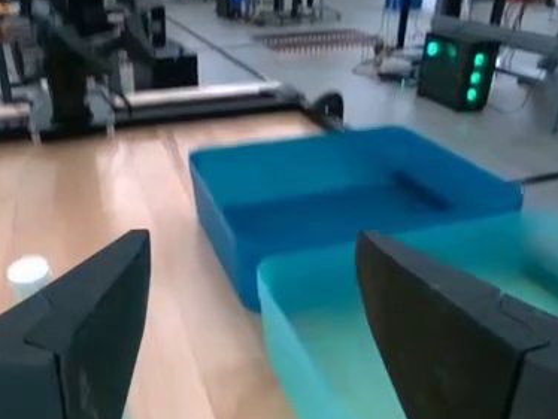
> In a left-right mirrored copy of this photo, which side shows the teal bin at (x=557, y=263), right or left?
Left
> Dragging the white cap at (x=29, y=272) to the left in the image: away from the centre or toward the centre?
Away from the centre
> Would the white cap at (x=29, y=272) be in the half of this photo touching the neighbouring image if the neighbour went on the right?
No
